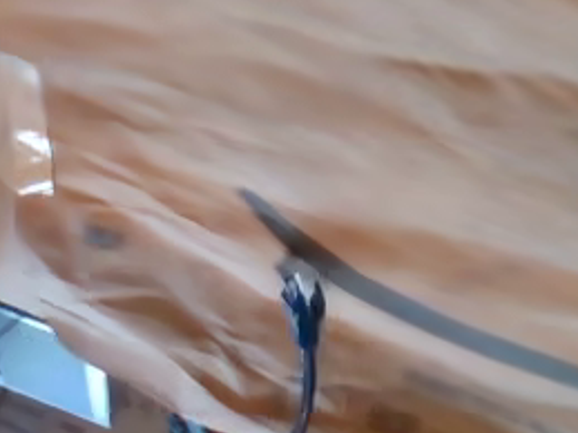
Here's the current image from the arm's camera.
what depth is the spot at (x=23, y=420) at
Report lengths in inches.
roughly 112.2 in

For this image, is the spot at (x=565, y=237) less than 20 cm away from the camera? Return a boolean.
false

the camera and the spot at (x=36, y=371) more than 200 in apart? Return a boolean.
false

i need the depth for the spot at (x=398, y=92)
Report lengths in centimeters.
roughly 37.9 cm

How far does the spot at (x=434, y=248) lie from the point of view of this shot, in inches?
roughly 18.8 in

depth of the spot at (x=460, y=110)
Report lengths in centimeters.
roughly 37.4 cm

